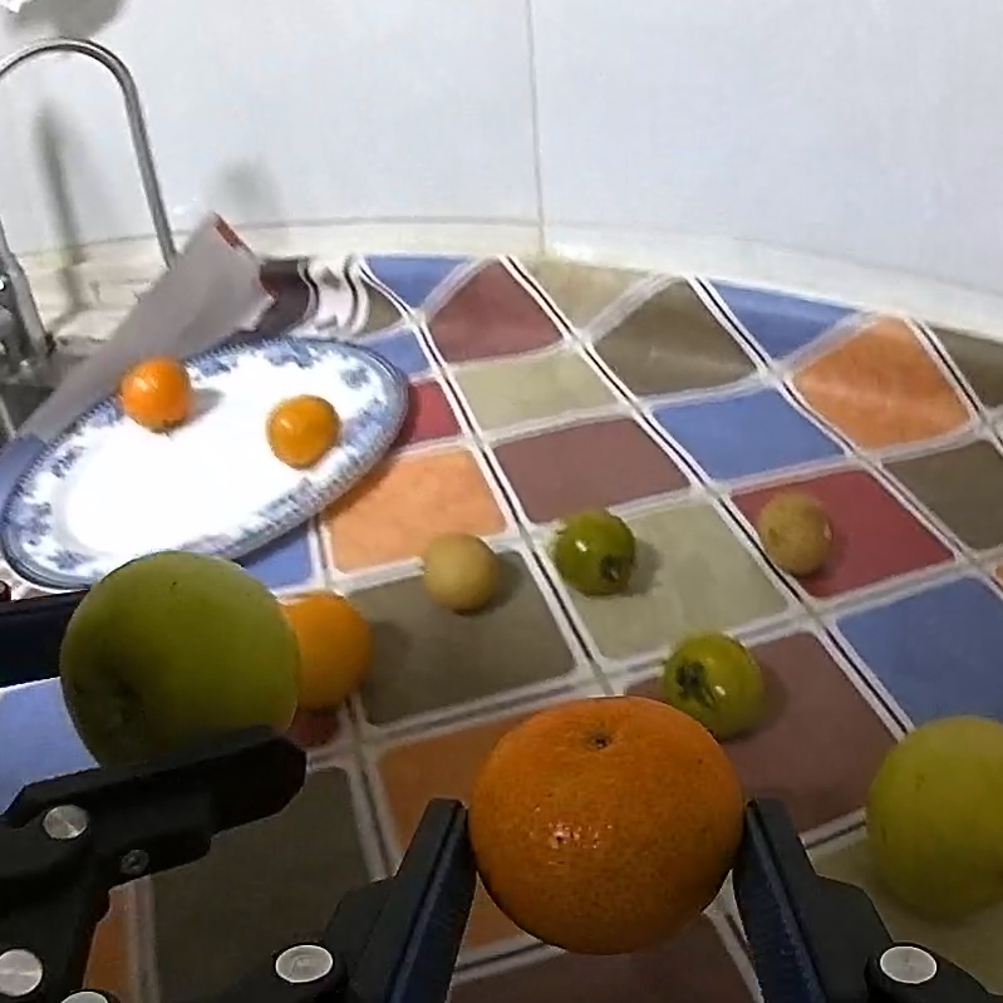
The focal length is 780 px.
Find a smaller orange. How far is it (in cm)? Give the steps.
Location: (330, 632)
Edge pixels: (322, 593), (341, 702)
Apparent span = √((341 - 322)² + (702 - 593)²) = 111 px
Actual span ≈ 3.4 cm
Depth = focal length · actual span / apparent span = 780 · 3.4 / 111 = 23.9 cm
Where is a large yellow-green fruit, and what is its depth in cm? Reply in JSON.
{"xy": [177, 648], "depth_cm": 12.0}
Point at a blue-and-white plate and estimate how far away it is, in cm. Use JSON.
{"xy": [114, 490], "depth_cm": 32.8}
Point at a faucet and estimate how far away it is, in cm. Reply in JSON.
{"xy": [10, 320], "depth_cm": 49.3}
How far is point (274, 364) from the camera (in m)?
0.397
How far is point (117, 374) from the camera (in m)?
0.382
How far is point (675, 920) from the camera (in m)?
0.103
